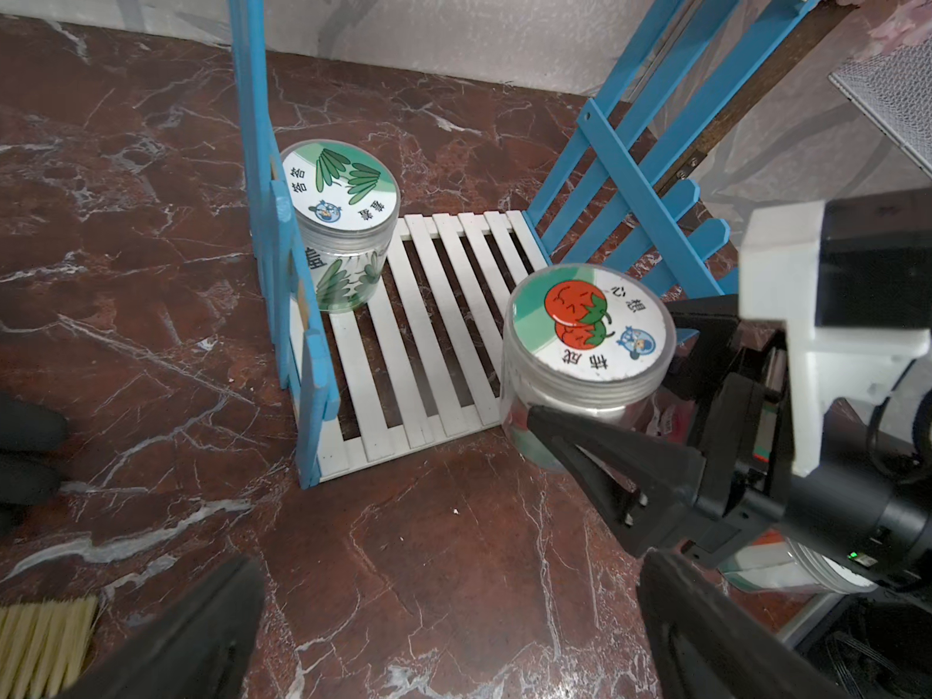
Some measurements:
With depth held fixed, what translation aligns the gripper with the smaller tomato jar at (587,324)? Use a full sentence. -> Depth aside, aligning with the smaller tomato jar at (587,324) needs a move of 7.0 centimetres right and 0.9 centimetres up.
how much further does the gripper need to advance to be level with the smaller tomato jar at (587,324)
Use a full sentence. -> The smaller tomato jar at (587,324) lies ahead of the gripper tips, along the gripper axis, by 12.2 centimetres.
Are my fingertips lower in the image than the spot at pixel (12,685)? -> No.
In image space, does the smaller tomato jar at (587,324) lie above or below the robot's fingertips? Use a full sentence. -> In the image, the smaller tomato jar at (587,324) is above the robot's fingertips.
